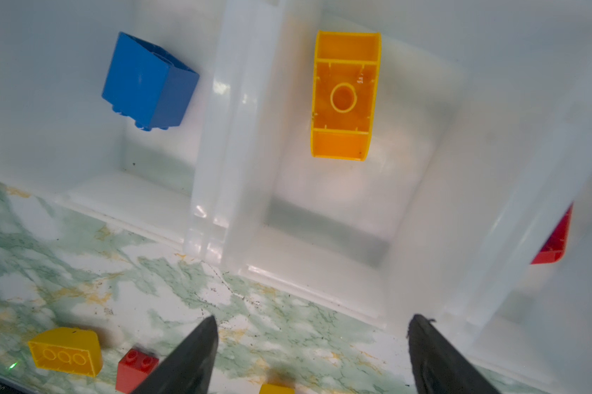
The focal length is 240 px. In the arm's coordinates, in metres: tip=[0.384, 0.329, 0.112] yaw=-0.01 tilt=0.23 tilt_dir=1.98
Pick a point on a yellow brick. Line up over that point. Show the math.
Yellow brick: pixel (345, 94)
Spot straight below the gripper: (320, 231)
Gap right in the image ~ 0.014 m
Gap up in the image ~ 0.088 m
Image right, in the arm's axes = (cos(yaw), sin(yaw)) = (cos(-0.01), sin(-0.01)) = (1.000, -0.010)
Image up, in the arm's axes = (-sin(yaw), cos(yaw)) = (0.010, 1.000)
Move = gap right * image right + gap up * image up = 0.014 * (1.000, -0.010) + 0.088 * (0.010, 1.000) = (0.015, 0.088) m
New position = tip + move = (0.384, 0.329) + (0.015, 0.088) = (0.399, 0.417) m
Length of the move = sqrt(0.015**2 + 0.088**2) = 0.089 m
Lined up before moving (within 0.02 m)? 0.089 >= 0.02, so no
